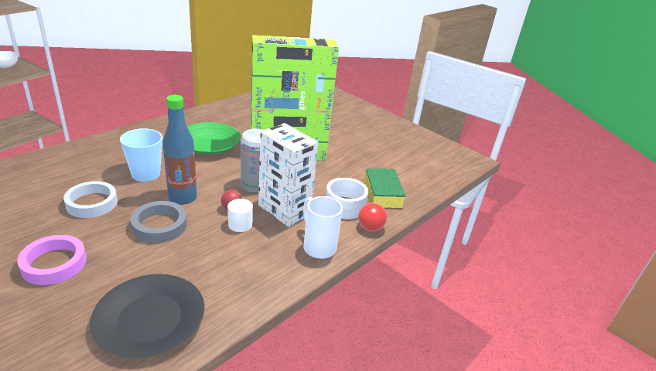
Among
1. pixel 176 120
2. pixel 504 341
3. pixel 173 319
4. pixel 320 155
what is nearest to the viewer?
pixel 173 319

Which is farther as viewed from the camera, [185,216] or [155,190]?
[155,190]

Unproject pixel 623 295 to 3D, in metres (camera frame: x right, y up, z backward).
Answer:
(1.328, -0.495, -2.140)

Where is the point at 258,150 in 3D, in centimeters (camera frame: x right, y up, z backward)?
(-14.7, 7.4, -100.9)

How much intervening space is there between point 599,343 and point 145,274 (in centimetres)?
181.3

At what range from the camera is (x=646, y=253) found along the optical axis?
7.922ft

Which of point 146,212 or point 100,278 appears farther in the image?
point 146,212

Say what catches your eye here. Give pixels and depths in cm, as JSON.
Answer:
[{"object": "box", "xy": [294, 85], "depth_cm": 109.7}, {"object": "cylinder", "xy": [240, 215], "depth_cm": 93.5}]

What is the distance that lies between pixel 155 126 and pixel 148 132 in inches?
8.65

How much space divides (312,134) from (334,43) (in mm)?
226

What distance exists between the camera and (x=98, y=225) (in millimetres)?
932

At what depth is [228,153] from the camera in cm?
120.7

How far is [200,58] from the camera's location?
105.83 inches

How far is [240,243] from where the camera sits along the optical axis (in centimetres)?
93.1

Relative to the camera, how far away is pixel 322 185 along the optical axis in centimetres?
112.8

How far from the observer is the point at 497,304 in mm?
2015

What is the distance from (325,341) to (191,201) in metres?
0.965

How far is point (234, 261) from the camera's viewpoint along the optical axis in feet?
2.910
